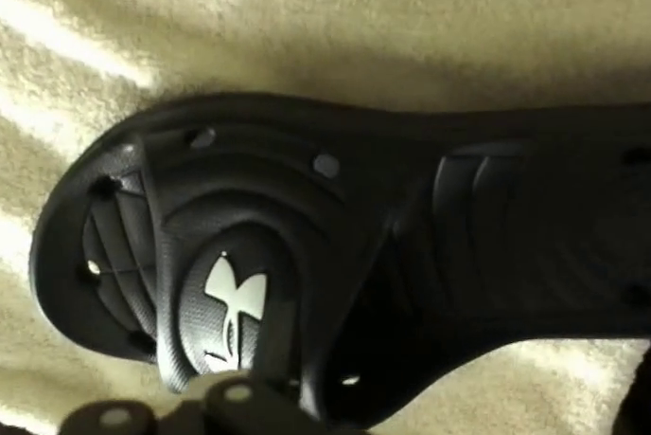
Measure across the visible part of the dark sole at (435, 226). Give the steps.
Physical size: about 9.7 cm
Edge pixels: (433, 380), (437, 115)
Apparent size = sqrt((437 - 433)^2 + (380 - 115)^2) = 265 px
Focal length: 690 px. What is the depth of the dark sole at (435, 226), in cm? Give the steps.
Depth = focal length * physical size / apparent size = 690 * 9.7 / 265 = 25.3 cm
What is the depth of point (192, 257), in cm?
24.0
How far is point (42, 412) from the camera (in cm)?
36.0
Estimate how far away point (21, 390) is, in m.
0.362
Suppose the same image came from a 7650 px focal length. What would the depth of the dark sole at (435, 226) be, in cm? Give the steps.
Depth = focal length * physical size / apparent size = 7650 * 9.7 / 265 = 280.0 cm
